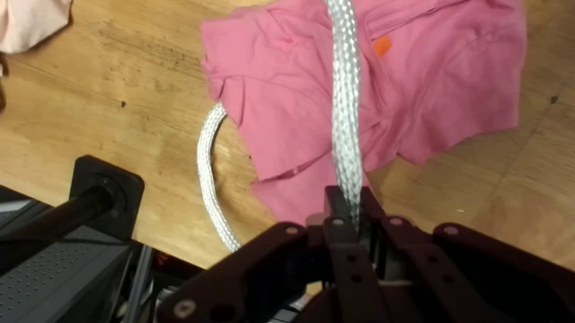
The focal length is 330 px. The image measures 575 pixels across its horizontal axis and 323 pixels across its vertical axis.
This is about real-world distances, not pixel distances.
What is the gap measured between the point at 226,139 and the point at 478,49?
0.777ft

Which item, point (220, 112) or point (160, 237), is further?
point (160, 237)

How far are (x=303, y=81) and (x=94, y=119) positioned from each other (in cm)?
22.9

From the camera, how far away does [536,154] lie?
0.968ft

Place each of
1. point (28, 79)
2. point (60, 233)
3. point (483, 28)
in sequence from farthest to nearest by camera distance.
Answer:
point (28, 79)
point (60, 233)
point (483, 28)

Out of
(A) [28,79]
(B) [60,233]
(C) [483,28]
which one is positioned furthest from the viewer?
(A) [28,79]

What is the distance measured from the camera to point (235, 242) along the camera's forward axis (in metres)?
0.348

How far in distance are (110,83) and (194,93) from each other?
0.089m

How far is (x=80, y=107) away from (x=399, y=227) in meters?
0.352

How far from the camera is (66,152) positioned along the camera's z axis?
1.196ft

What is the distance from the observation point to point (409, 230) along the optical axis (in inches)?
4.81

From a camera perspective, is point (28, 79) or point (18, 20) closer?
point (18, 20)

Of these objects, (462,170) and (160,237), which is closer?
(462,170)

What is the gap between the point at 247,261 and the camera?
0.102 metres

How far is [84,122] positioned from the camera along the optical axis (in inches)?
13.79

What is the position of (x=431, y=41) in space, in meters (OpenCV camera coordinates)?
(0.119, -0.102, 0.275)

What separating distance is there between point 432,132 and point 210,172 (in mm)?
215

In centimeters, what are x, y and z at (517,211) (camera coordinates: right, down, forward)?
(21.7, 4.6, 31.4)

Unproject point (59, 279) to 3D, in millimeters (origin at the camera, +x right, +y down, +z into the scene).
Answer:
(-668, 338, 961)

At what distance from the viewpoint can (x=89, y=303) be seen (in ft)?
3.610

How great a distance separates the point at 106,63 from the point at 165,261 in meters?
0.715

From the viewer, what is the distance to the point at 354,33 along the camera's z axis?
0.519ft

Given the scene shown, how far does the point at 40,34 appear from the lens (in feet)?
1.029
